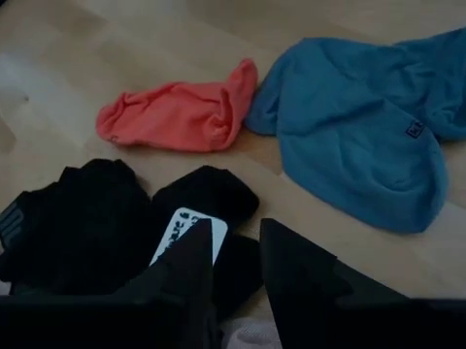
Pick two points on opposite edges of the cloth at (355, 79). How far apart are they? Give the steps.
Actual span ≈ 12.7 cm
Edges: (296, 45), (458, 139)
Apparent span = √((458 − 296)² + (139 − 45)²) = 187 px
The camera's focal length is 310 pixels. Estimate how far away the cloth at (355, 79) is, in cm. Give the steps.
Distance = focal length × actual span / apparent span = 310 × 12.7 / 187 = 21.1 cm
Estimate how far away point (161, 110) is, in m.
0.270
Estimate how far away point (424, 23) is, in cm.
22.6
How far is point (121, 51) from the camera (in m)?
0.345
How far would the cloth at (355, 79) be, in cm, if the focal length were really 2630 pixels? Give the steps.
Distance = focal length × actual span / apparent span = 2630 × 12.7 / 187 = 178.6 cm
